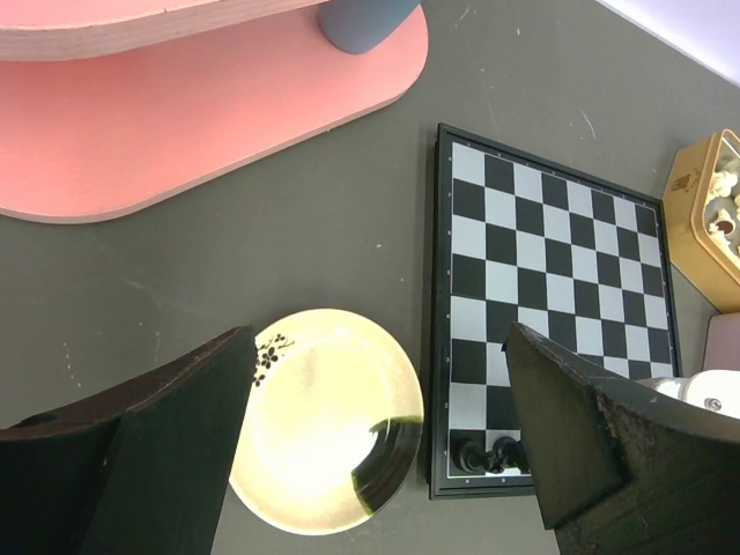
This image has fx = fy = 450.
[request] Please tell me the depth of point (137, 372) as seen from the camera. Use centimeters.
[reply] 28.3
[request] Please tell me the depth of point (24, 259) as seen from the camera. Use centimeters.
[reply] 27.0
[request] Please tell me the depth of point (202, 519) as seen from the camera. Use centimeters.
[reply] 10.7
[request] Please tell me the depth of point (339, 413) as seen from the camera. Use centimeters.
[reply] 32.9
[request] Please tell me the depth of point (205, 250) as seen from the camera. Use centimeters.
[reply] 31.6
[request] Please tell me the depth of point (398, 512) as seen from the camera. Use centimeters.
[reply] 33.8
